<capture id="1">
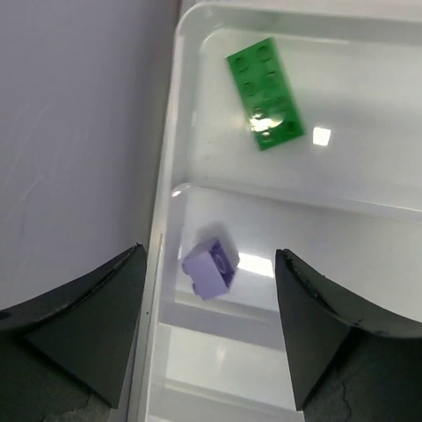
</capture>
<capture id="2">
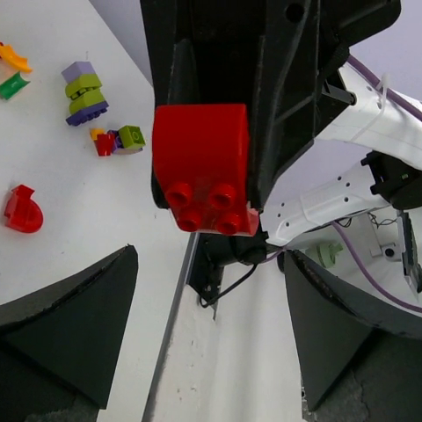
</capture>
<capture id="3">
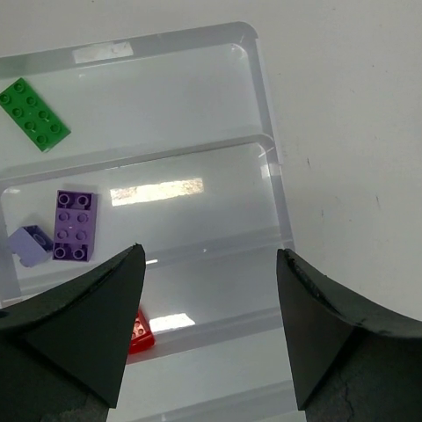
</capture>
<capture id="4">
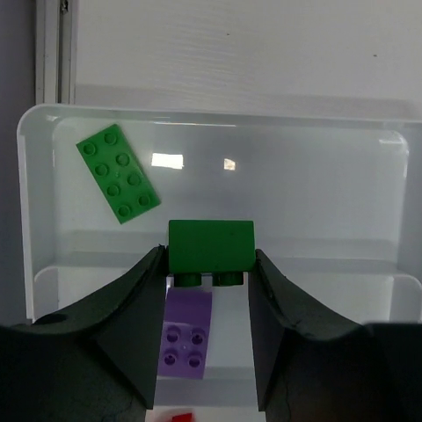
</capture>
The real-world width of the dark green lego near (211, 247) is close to 0.8 inches.
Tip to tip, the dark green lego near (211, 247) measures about 1.2 inches.
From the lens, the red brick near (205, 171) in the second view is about 4.5 inches away.
